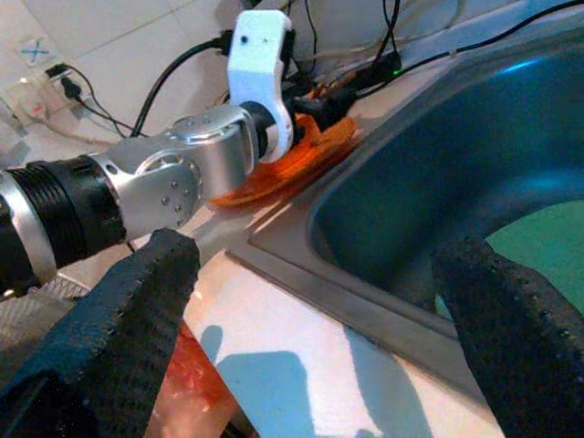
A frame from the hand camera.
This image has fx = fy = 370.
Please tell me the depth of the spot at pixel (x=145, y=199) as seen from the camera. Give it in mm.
approximately 213 millimeters
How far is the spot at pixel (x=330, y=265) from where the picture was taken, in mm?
approximately 270 millimeters
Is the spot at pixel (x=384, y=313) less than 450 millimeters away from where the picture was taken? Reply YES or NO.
YES
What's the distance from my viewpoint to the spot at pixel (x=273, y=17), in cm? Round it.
approximately 27 centimeters
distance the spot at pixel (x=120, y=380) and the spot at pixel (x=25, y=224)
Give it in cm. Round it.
approximately 15 centimeters
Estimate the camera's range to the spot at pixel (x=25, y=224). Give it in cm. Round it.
approximately 17 centimeters
